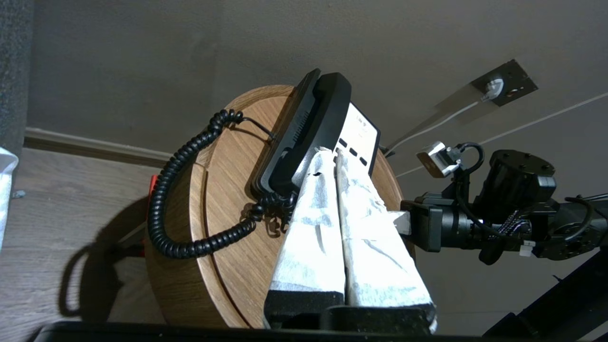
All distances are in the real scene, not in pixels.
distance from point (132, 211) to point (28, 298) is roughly twenty-six centimetres
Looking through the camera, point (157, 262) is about thirty-four centimetres away.
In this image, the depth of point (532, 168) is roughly thirty-three centimetres.
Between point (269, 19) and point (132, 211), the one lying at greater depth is point (132, 211).
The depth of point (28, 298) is sixty-three centimetres.
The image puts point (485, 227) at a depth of thirty-five centimetres.
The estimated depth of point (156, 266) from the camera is thirty-five centimetres.
